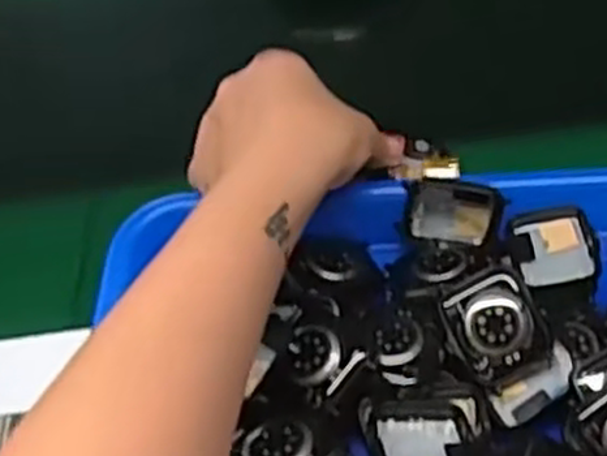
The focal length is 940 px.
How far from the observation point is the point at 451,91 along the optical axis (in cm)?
112.9

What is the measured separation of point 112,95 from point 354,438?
50.83 inches

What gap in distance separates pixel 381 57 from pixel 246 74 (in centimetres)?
72.2

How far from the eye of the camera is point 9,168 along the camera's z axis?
1581 mm

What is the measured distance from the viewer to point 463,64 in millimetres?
1117

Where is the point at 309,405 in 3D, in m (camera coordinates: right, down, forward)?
(0.003, 0.065, 0.354)

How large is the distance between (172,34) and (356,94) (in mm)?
394

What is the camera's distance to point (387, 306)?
15.16 inches

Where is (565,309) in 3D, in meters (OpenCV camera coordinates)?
(0.109, 0.034, 0.384)

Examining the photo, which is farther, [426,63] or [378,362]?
[426,63]

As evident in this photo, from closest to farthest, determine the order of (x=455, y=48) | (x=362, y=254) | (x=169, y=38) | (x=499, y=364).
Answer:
(x=499, y=364) → (x=362, y=254) → (x=455, y=48) → (x=169, y=38)

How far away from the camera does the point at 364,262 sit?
16.32 inches

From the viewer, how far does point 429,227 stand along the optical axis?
16.62 inches

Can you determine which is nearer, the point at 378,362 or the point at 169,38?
the point at 378,362

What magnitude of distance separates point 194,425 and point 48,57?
53.04 inches

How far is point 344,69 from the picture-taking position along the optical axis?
111.4cm

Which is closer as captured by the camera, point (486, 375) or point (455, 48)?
point (486, 375)

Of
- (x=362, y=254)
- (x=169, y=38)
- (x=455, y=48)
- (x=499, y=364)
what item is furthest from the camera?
(x=169, y=38)

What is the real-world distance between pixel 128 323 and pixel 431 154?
233mm

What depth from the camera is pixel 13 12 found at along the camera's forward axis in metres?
1.480

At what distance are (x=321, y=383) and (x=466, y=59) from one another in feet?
2.703

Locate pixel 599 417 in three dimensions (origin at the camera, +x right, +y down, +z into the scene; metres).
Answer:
(0.105, 0.068, 0.329)

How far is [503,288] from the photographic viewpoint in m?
0.366
